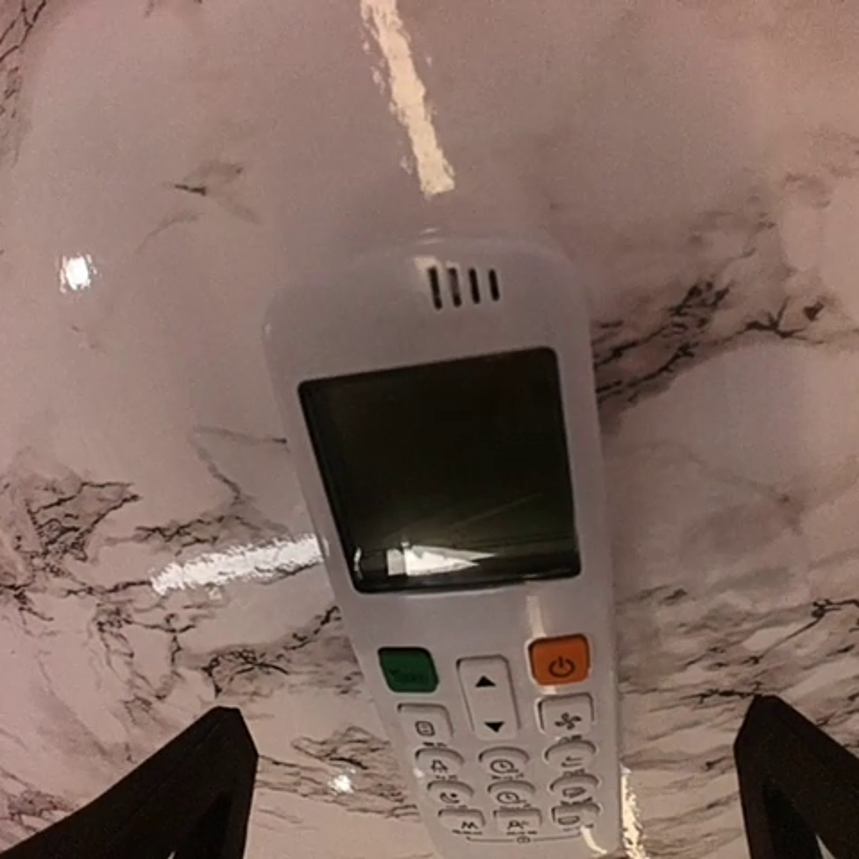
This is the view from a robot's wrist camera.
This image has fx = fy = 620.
TCP correction for the white remote control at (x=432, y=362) = left: 1.0 cm, then up: 5.9 cm
the white remote control ahead of fingertips along the tool axis = 1.5 cm
